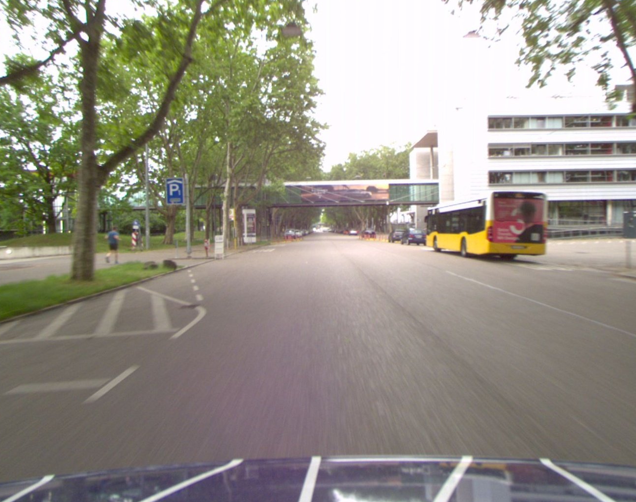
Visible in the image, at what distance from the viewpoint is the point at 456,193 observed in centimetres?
5261

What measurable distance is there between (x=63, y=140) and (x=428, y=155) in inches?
2051

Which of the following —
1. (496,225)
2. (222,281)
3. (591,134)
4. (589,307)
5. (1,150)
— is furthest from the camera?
(591,134)

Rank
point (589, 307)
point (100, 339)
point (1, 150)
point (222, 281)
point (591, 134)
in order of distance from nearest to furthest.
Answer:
point (100, 339) < point (589, 307) < point (222, 281) < point (1, 150) < point (591, 134)

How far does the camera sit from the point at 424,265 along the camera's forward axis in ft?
61.9

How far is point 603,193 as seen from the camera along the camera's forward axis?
47296 millimetres

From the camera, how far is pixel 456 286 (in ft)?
40.6

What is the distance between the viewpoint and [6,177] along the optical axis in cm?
2915

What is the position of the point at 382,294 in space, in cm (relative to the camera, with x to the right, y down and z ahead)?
(155, 105, 1085)

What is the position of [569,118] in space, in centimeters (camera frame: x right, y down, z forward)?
(2750, -1452, 4853)

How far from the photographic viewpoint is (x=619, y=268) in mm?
17113

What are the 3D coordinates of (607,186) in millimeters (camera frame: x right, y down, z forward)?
(30662, -6832, 47187)

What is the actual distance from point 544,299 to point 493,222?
923 cm

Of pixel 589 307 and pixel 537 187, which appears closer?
pixel 589 307

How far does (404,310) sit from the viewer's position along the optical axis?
345 inches

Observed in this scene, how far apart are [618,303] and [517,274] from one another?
6089mm

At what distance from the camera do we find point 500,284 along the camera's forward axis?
12.6 m

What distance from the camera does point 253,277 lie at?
1557 centimetres

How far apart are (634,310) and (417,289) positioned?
4.78m

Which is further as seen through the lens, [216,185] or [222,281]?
[216,185]

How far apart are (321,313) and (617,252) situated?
78.5ft

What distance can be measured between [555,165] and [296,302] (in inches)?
1821
